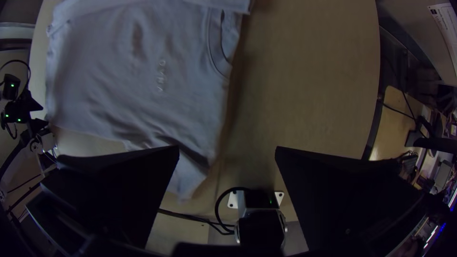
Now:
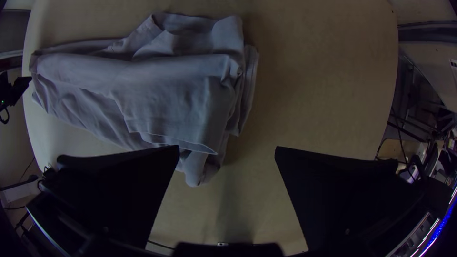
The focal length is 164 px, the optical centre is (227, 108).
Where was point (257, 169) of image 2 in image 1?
[271, 58]
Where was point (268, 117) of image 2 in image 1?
[273, 10]
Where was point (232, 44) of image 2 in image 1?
out of view
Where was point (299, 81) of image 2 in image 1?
out of view
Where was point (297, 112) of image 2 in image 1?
[295, 9]
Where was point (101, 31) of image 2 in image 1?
out of view
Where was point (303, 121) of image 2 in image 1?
[302, 17]
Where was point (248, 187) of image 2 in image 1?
[264, 82]
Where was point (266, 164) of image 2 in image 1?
[279, 52]
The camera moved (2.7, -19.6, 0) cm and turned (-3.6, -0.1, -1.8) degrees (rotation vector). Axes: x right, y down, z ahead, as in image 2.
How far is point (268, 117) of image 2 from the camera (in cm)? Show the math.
Same point in image 1: (273, 10)
Lens distortion: too large to triangulate
Depth ~ 22.8 cm
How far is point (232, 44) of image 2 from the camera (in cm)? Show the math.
Same point in image 1: out of view, so can't triangulate
Depth ~ 17.3 cm
